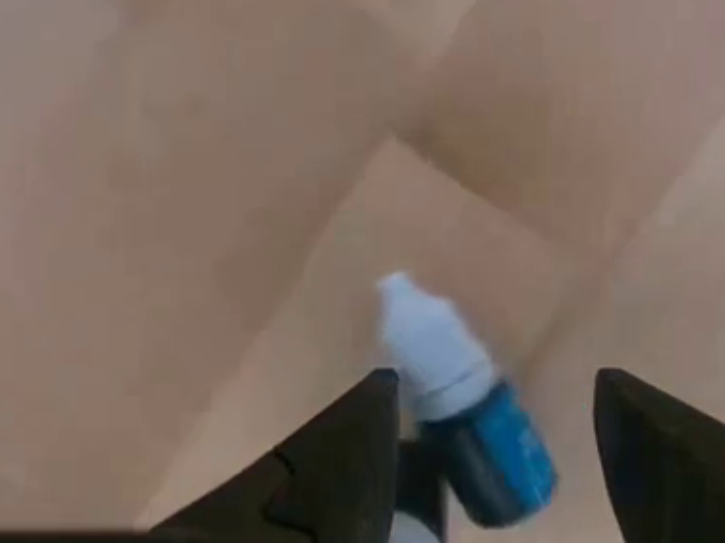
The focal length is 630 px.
camera proximity the blue food coloring bottle at x=466, y=412 vs the point at x=482, y=259: The blue food coloring bottle at x=466, y=412
straight-line distance the blue food coloring bottle at x=466, y=412 to the point at x=178, y=364: 6.3 centimeters
Euclidean distance the point at x=207, y=520 to the point at x=714, y=31: 11.1 centimeters
the point at x=714, y=31 depth (from camera): 10.5 centimeters
